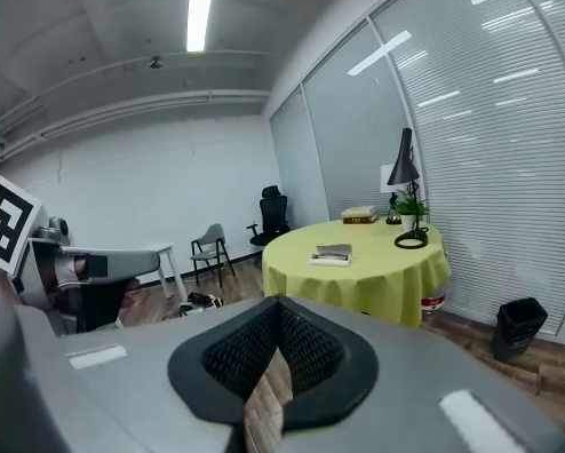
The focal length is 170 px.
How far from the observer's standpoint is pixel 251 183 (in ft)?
9.283

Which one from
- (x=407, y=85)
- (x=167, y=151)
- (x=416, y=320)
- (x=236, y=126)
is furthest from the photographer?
(x=236, y=126)

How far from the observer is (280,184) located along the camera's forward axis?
115.80 inches

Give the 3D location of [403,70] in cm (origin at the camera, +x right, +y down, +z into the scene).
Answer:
(85.7, -106.2, 77.4)

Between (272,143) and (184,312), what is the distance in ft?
9.187

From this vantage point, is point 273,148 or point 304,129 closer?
point 304,129

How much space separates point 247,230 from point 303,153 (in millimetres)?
1543

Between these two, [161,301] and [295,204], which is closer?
[161,301]

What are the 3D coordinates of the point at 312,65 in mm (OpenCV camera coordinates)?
(344, -1756, 1424)

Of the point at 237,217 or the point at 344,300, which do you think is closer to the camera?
the point at 344,300

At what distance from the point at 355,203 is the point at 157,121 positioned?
3.226 meters

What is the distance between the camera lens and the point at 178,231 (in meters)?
2.498

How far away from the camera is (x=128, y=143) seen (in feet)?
6.712

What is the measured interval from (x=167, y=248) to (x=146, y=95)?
250.3 centimetres

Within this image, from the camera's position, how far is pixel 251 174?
2.811 metres

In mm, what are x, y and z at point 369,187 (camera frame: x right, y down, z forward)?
(771, -335, 1399)

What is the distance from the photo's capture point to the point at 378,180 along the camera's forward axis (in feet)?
4.288

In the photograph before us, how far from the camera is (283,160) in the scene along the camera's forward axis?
104.11 inches

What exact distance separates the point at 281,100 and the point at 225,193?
5.625 ft

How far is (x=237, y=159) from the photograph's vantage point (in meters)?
2.716

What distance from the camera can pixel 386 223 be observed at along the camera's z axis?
1038mm

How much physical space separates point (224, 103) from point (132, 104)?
5.065 feet

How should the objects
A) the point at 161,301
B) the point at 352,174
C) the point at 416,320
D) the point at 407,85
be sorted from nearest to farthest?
the point at 416,320 → the point at 407,85 → the point at 352,174 → the point at 161,301
